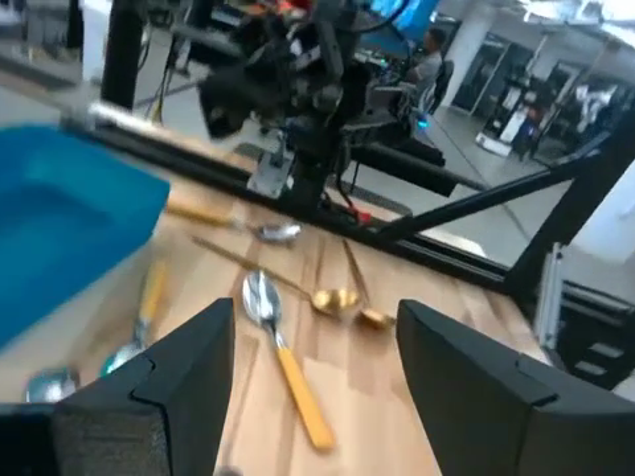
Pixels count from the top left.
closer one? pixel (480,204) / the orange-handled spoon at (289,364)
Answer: The orange-handled spoon at (289,364)
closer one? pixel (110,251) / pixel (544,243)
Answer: Pixel (110,251)
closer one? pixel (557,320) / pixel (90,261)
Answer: Pixel (90,261)
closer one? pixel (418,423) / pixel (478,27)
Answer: Pixel (418,423)
